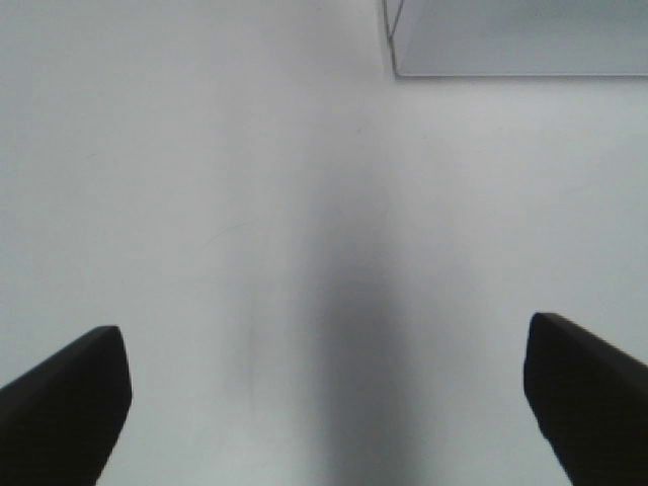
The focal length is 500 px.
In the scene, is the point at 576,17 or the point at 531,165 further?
the point at 531,165

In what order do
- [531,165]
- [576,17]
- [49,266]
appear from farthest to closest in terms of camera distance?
[531,165] → [49,266] → [576,17]

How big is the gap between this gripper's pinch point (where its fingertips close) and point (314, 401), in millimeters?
210

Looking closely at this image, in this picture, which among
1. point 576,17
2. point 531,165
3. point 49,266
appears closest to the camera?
point 576,17

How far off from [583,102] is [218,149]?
0.891 feet

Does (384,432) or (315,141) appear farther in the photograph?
(315,141)

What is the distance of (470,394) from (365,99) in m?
0.215

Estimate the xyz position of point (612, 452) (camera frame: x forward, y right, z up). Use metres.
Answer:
(0.090, 0.052, -0.041)

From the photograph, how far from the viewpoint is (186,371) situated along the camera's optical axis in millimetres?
315

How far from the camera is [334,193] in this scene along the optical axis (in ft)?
1.146

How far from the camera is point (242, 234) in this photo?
1.113 ft

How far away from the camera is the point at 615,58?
13.43 inches

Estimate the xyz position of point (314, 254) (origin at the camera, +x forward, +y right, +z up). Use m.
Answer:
(0.338, -0.005, -0.023)

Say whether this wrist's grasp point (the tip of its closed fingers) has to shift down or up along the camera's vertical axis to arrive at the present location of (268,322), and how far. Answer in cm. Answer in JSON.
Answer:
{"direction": "down", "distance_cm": 3.4}

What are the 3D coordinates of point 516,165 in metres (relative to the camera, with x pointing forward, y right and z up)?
(0.361, 0.140, 0.040)

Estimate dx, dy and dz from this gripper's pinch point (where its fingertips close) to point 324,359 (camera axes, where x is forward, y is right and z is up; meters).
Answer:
(0.200, 0.002, -0.057)

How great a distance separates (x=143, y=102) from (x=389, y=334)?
237mm

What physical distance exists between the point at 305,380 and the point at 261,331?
0.041m

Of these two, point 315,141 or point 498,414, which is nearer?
point 498,414

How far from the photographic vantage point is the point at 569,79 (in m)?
0.377

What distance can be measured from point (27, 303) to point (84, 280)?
36 mm

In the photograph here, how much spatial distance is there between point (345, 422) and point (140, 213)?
0.192m

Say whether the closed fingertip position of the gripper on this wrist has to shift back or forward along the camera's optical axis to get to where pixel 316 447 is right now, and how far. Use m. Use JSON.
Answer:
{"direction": "forward", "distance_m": 0.187}

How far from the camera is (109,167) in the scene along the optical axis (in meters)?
0.347

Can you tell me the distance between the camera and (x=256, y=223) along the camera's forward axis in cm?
34.1

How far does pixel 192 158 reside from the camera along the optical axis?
35.1 cm

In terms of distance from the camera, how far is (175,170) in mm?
348
